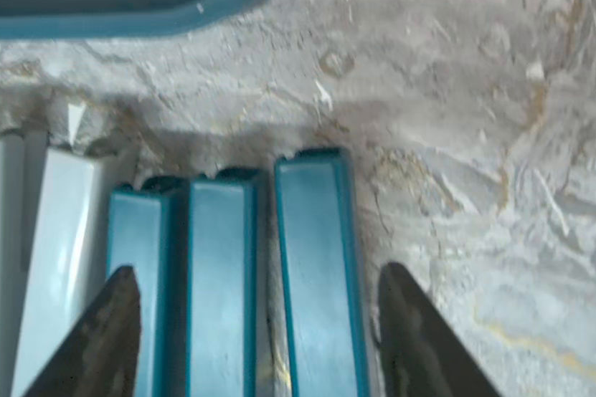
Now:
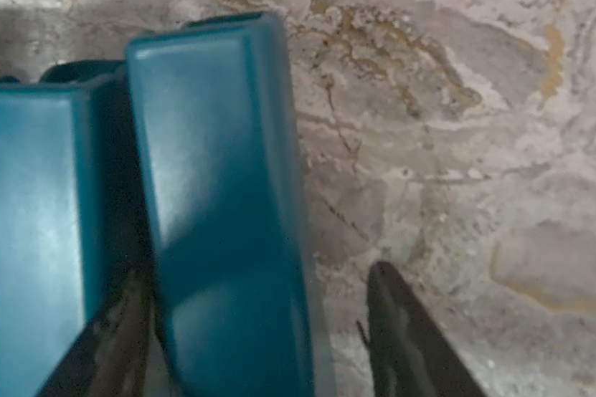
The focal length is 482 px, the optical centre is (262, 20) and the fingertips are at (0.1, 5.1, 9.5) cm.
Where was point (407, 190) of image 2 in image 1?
[421, 259]
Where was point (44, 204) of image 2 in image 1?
[227, 244]
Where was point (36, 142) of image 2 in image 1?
[226, 211]
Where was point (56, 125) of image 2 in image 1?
[236, 202]
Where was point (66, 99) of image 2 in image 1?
[241, 188]
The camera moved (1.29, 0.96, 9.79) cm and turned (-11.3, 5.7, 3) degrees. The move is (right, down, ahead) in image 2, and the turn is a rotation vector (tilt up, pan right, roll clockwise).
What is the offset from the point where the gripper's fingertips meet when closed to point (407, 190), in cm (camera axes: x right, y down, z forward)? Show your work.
In image 1: (421, 259)
Lens distortion: small, but non-square pixels can throw off triangulation
Estimated depth ~ 11.2 cm
Right of the camera ~ 3.4 cm
Down from the camera ~ 3.7 cm
Offset = (right, down, depth) - fingertips = (3.4, 3.7, 11.2) - (0.1, 5.1, 9.5) = (3.3, -1.4, 1.7) cm
Is that point where the fingertips would close? no
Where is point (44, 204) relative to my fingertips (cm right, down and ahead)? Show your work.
In image 1: (227, 244)
Lens distortion: small
With the camera's turn undone = (227, 244) rotated by (11.3, -5.7, -3) degrees = (191, 141)
Parallax in x = 191 - 44 = 147 px
Pixels from centre = 191 - 262 = -71 px
Depth = (focal length * move right - pixels from centre * move ahead) / parallax = (482 * 1.29 - (-71) * 9.79) / 147 = (621.78 - (-695.09)) / 147 = 1316.87 / 147 = 9.0 cm
Right of the camera ~ -4.1 cm
Down from the camera ~ 3.2 cm
Offset = (right, down, depth) - fingertips = (-4.1, 3.2, 9.0) - (0.1, 5.1, 9.5) = (-4.2, -1.9, -0.5) cm
Is that point where the fingertips would close? no
